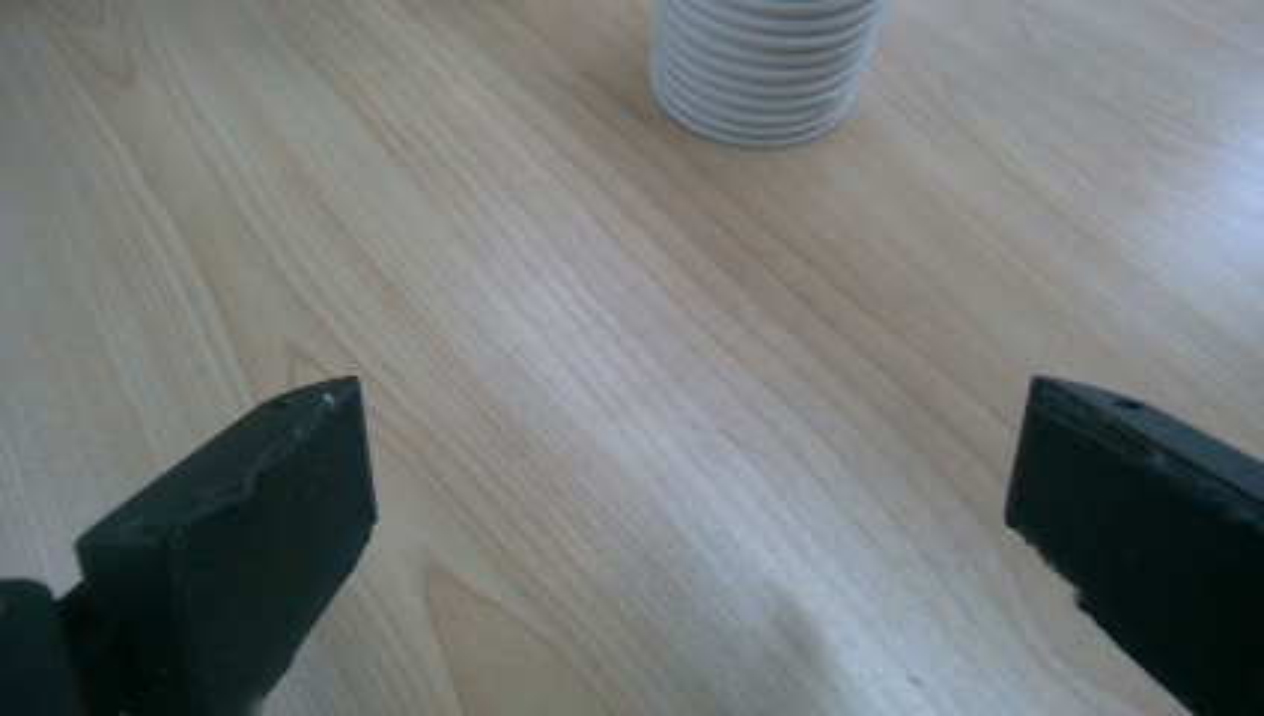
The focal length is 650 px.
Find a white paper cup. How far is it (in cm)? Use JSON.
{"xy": [755, 61], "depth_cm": 18.7}
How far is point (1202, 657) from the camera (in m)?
0.063
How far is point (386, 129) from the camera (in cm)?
21.6
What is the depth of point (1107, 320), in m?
0.184
